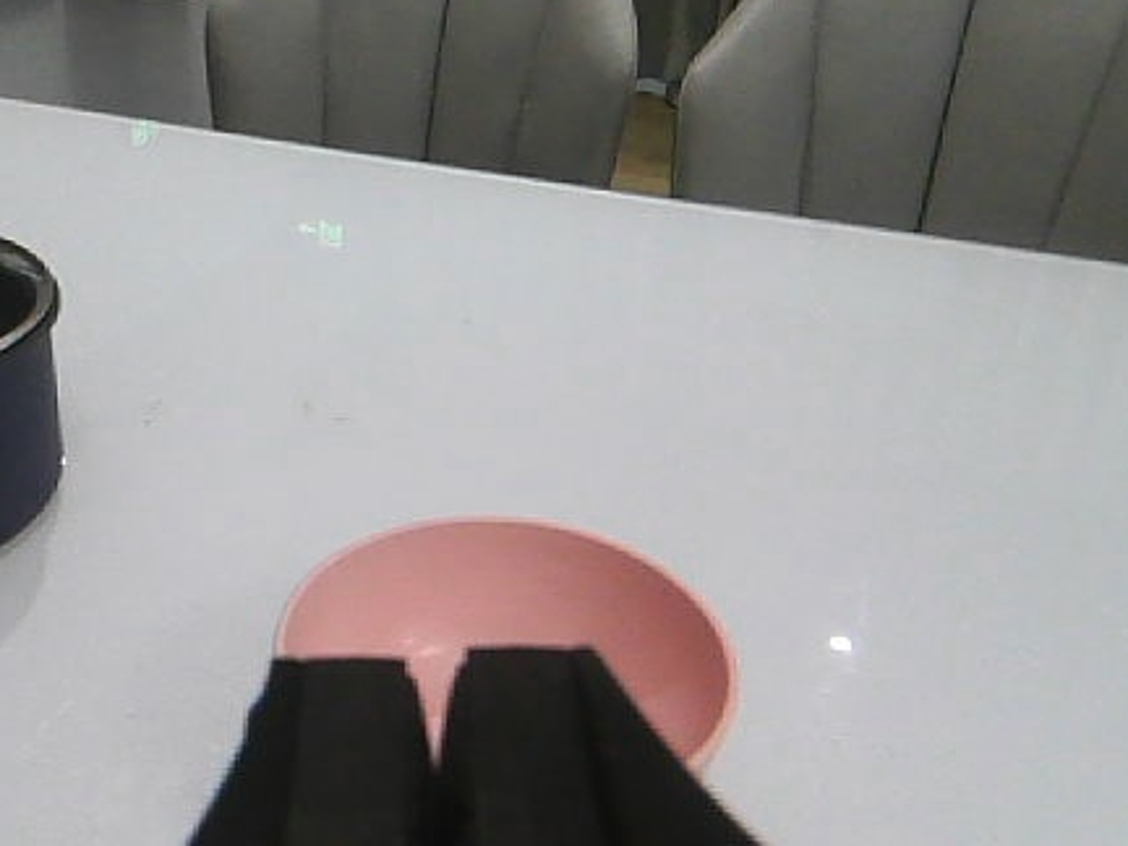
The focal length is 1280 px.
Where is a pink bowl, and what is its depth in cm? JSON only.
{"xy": [432, 591], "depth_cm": 43.1}
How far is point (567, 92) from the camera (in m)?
1.32
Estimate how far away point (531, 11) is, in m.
1.37
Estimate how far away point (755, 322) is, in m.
0.73
